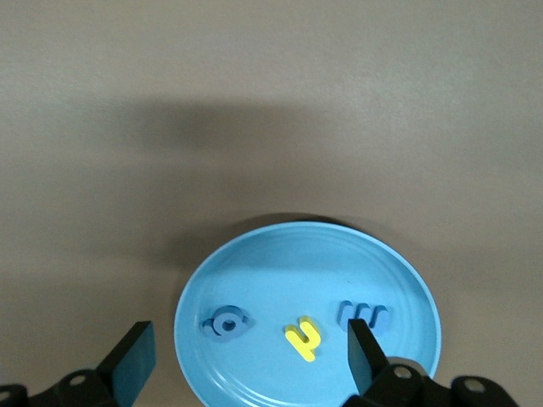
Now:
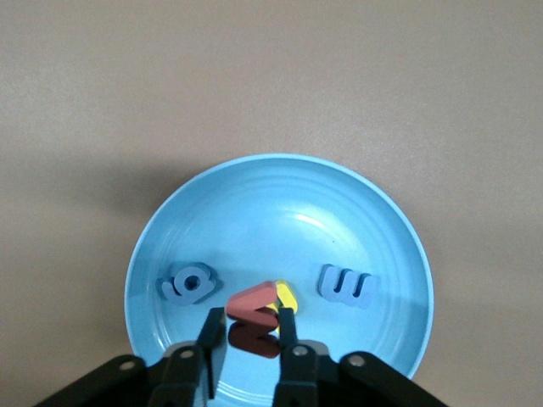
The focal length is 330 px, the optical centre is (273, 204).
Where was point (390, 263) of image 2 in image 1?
[402, 297]
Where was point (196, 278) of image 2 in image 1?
[231, 321]
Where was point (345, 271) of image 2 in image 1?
[361, 305]
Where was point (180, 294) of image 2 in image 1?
[219, 334]
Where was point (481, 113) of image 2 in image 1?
[487, 156]
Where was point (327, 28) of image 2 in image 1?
[331, 89]
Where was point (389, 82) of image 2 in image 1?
[395, 135]
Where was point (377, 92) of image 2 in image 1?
[383, 146]
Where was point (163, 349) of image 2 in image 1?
[211, 377]
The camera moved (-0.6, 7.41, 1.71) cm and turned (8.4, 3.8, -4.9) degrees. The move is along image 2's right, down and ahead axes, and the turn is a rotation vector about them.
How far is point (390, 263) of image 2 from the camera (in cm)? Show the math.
Same point in image 1: (402, 297)
Lens distortion: small
Without the rotation = (402, 297) rotated by (-8.4, -3.8, 4.9) degrees = (373, 359)
Shift in y = 359 - 263 = 96 px
Pixels from centre = 359 - 204 = 155 px
Depth = (focal length × move down - pixels from centre × move ahead) / shift = (330 × 7.41 - 155 × 1.71) / 96 = (2445.3 - 265.05) / 96 = 2180.25 / 96 = 22.7 cm
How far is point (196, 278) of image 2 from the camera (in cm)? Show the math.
Same point in image 1: (231, 321)
Lens distortion: small
Without the rotation = (231, 321) rotated by (-8.4, -3.8, 4.9) degrees = (192, 375)
Shift in y = 375 - 278 = 97 px
Pixels from centre = 375 - 204 = 171 px
Depth = (focal length × move down - pixels from centre × move ahead) / shift = (330 × 7.41 - 171 × 1.71) / 97 = (2445.3 - 292.41) / 97 = 2152.89 / 97 = 22.2 cm
